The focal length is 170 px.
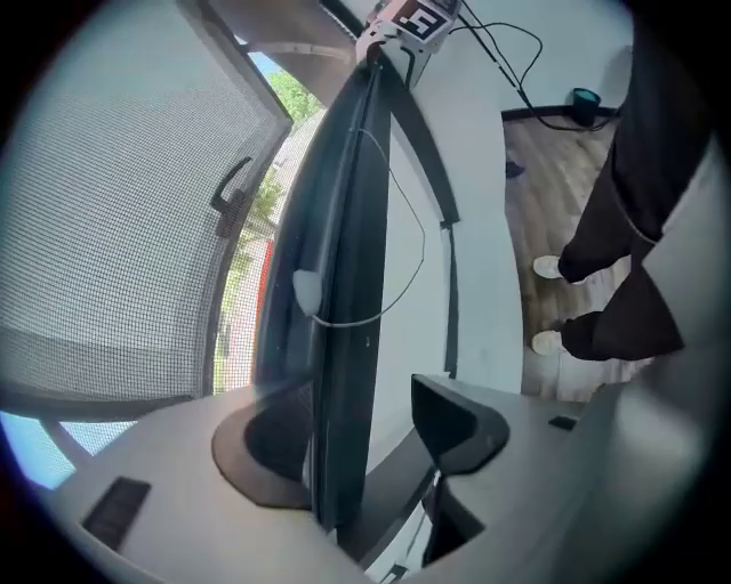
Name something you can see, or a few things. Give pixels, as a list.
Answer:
- bar [342,332]

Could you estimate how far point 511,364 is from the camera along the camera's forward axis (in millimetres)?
623

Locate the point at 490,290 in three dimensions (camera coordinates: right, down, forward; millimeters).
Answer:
(613, -5, 744)

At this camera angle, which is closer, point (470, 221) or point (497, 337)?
point (497, 337)

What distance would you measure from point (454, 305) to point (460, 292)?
74 millimetres

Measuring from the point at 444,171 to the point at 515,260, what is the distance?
554 millimetres

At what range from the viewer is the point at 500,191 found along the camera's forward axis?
64.4cm

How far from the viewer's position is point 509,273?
27.78 inches

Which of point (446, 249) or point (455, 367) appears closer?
point (455, 367)

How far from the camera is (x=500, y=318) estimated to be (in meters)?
0.693

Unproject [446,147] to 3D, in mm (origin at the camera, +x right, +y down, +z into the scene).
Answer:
(304, -550, 509)

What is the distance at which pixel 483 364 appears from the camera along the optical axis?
690 mm

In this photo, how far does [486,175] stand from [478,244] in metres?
0.358

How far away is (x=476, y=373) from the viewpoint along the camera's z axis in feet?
2.280

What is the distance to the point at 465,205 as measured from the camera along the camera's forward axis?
2.555 ft

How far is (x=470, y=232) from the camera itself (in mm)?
849

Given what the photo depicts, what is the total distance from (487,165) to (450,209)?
29.5 centimetres
